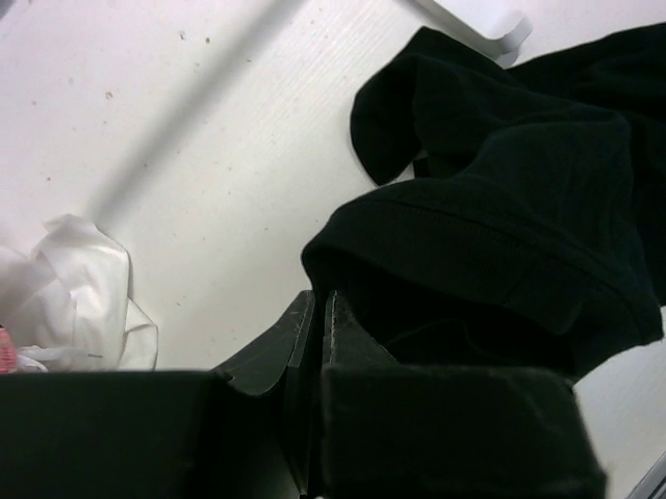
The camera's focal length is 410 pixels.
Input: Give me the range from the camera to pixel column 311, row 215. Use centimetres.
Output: 33.7cm
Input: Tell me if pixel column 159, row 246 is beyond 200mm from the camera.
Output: Yes
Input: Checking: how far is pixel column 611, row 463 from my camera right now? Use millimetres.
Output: 283mm
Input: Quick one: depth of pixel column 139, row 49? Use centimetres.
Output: 38.1cm
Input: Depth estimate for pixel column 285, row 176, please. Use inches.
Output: 13.6in
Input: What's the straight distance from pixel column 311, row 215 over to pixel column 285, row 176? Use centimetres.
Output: 4.1cm
